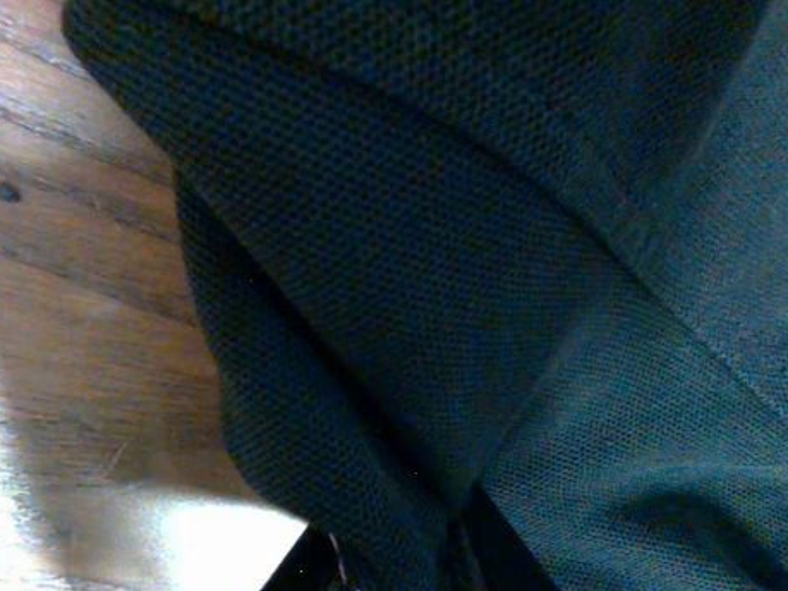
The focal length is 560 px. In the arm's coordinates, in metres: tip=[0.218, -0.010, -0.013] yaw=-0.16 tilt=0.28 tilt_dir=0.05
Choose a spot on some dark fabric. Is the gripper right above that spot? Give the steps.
Dark fabric: pixel (558, 215)
Going straight down, the gripper lands at: (387, 505)
Offset right in the image ≈ 0.022 m
Offset up in the image ≈ 0.050 m
Image right, in the arm's axes = (cos(yaw), sin(yaw)) = (cos(-0.16), sin(-0.16)) = (0.987, -0.159)
Image up, in the arm's axes = (-sin(yaw), cos(yaw)) = (0.159, 0.987)
Move = offset right × image right + offset up × image up = 0.022 × (0.987, -0.159) + 0.050 × (0.159, 0.987) = (0.030, 0.046) m
New position = tip + move = (0.218, -0.010) + (0.030, 0.046) = (0.248, 0.036) m
Distance to move = √(0.030² + 0.046²) = 0.055 m
Lined up (within 0.02 m)? 0.055 ≥ 0.02, so no
